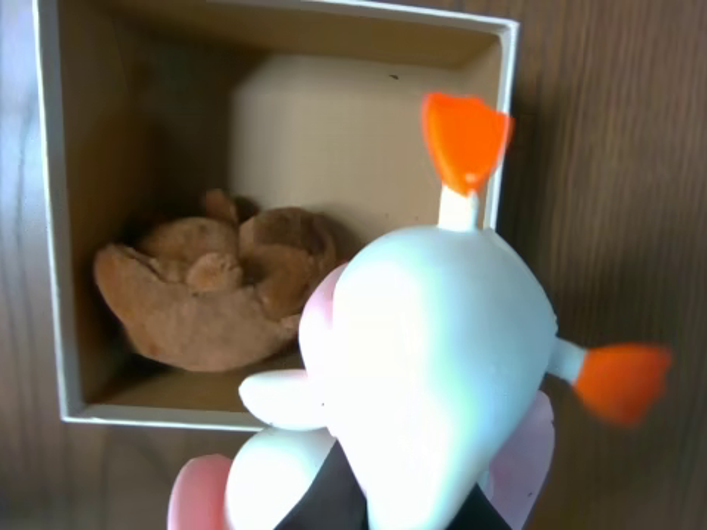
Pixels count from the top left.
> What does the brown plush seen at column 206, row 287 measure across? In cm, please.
approximately 8.2 centimetres
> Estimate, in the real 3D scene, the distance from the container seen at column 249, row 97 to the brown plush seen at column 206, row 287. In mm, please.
approximately 134 millimetres
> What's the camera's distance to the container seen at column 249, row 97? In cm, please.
approximately 29.0 centimetres
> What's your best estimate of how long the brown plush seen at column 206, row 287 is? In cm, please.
approximately 11.6 centimetres
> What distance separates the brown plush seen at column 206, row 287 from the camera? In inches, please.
approximately 8.5 inches
